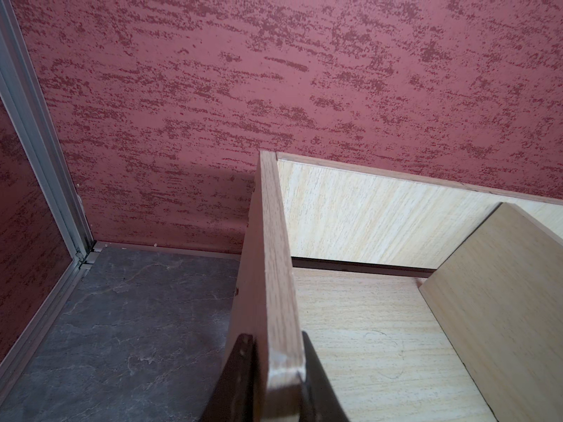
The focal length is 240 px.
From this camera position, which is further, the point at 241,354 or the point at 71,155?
the point at 71,155

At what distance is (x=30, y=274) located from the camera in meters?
0.385

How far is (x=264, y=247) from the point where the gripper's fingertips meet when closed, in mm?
36

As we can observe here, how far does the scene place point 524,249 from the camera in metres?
0.178

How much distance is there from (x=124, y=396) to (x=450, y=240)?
0.441 m

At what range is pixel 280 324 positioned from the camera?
0.077 m

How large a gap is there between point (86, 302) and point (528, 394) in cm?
55.4

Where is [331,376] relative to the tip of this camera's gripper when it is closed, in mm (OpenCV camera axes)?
(39, 62, 78)

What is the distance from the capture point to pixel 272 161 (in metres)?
0.151

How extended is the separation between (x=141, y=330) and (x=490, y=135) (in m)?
0.691

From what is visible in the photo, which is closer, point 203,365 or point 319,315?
point 319,315

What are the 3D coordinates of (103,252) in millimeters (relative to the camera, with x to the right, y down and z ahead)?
(-367, 79, 473)

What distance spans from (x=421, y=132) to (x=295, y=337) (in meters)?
0.458

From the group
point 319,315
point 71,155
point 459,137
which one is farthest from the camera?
point 459,137

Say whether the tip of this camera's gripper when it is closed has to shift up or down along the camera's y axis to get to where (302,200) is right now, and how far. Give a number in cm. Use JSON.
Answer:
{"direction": "up", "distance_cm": 5.7}

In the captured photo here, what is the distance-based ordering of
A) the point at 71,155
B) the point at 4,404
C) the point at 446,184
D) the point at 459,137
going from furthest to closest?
the point at 459,137 → the point at 71,155 → the point at 4,404 → the point at 446,184

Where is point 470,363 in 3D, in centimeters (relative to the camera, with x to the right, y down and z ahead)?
(15.5, 11.7, 20.1)

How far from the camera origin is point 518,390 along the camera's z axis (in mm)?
172

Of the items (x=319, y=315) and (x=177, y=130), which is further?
(x=177, y=130)

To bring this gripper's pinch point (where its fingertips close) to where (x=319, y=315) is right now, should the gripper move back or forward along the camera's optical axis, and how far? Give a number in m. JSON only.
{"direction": "forward", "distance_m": 0.111}

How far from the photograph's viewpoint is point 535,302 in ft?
0.555

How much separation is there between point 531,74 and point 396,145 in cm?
20.9

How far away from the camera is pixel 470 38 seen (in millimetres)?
343

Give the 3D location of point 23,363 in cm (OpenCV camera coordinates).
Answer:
(-37.6, 20.9, 33.0)

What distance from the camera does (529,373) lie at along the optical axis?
16.7cm

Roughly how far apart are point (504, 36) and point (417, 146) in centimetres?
16.8

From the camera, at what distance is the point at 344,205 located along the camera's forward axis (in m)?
0.179
